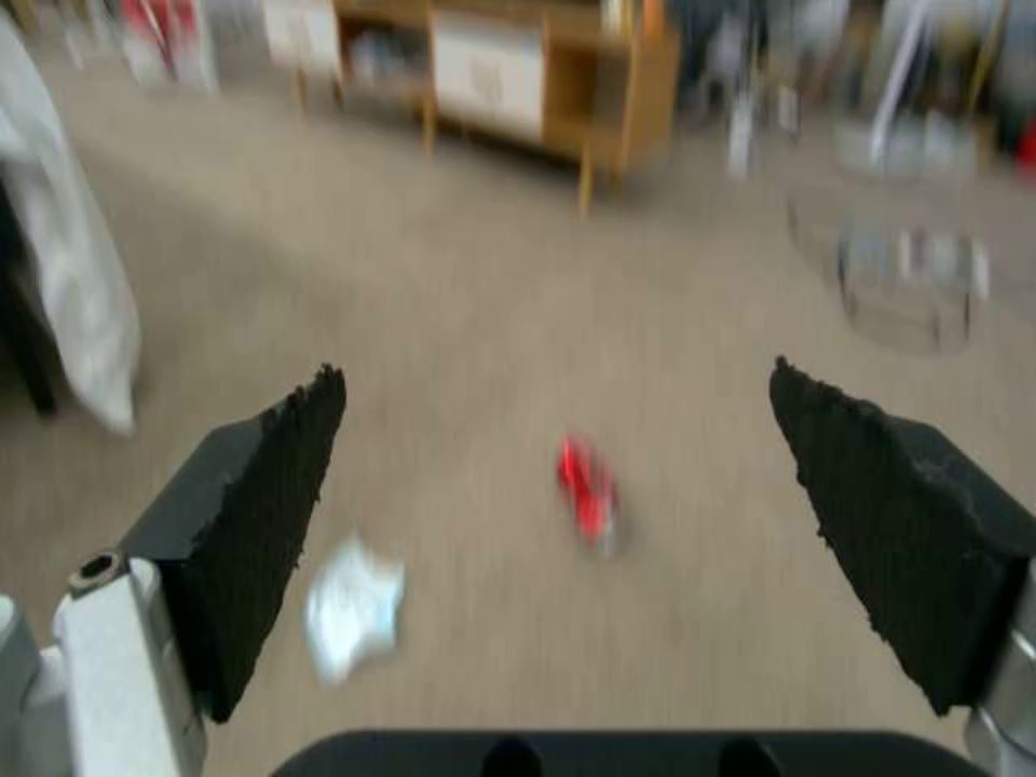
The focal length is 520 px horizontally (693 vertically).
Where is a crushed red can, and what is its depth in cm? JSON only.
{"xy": [588, 484], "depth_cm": 70.8}
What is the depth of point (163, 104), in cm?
225.9
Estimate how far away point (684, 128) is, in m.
2.585
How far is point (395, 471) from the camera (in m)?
0.780
